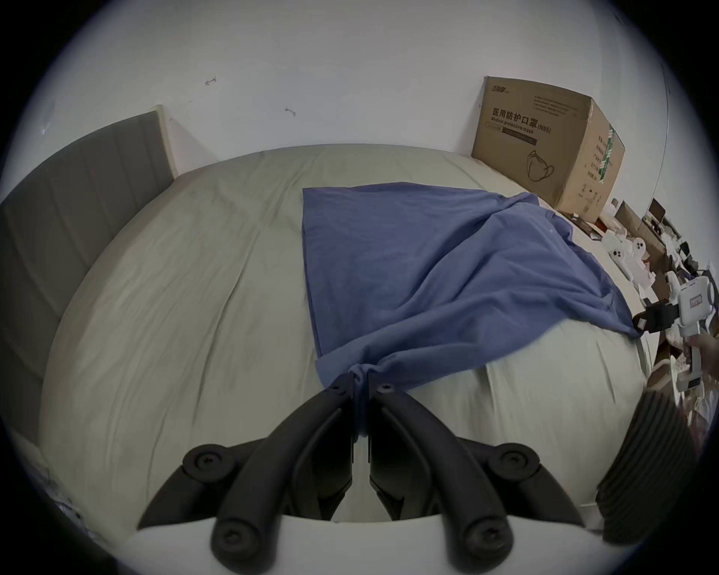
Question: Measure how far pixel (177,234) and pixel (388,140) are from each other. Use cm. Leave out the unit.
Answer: 93.8

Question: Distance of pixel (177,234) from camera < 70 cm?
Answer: Yep

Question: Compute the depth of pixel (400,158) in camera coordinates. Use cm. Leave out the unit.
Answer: 63.1

